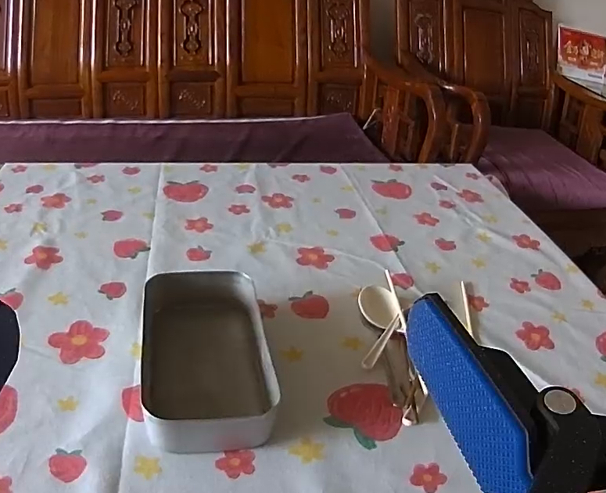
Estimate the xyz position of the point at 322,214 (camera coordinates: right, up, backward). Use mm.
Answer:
(32, 51, -792)

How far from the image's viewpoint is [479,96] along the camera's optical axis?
3.568 ft

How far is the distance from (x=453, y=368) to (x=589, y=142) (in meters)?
1.725

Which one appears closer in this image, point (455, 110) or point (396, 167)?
point (396, 167)

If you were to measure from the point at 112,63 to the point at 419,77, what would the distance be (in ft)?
3.115

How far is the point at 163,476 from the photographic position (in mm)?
378

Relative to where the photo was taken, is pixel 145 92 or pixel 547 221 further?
pixel 145 92

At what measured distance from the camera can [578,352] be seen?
552 millimetres

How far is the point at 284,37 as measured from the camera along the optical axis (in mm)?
1446

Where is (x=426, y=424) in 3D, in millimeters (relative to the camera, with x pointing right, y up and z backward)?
(130, -183, -460)

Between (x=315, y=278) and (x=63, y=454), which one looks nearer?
(x=63, y=454)

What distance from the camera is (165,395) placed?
0.454 m

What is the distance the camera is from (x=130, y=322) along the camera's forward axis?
1.754ft

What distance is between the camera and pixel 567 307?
63.0 centimetres

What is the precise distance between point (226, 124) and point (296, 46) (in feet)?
1.157

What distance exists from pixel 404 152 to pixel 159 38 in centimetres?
83.5

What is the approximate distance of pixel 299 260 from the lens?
683mm

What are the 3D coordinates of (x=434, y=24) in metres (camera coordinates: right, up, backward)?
(0.491, 0.749, -1.524)

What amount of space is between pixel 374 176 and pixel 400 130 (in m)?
0.391

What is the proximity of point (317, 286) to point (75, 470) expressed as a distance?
0.379 metres

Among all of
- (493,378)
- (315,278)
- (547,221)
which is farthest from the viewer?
(547,221)

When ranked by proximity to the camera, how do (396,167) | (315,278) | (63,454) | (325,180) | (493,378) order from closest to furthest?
(493,378) → (63,454) → (315,278) → (325,180) → (396,167)

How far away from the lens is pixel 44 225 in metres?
0.670
